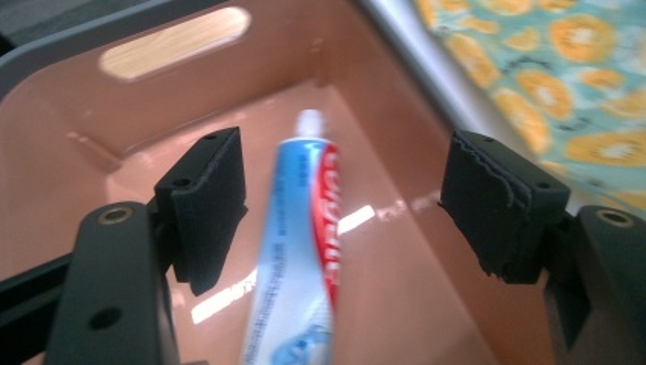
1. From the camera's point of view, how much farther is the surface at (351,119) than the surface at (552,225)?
16.0 cm
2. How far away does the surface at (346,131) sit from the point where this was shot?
23.1 cm
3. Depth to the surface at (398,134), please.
18.4 cm
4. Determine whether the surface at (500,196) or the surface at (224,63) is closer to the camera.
the surface at (500,196)
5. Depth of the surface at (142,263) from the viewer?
6.1 cm
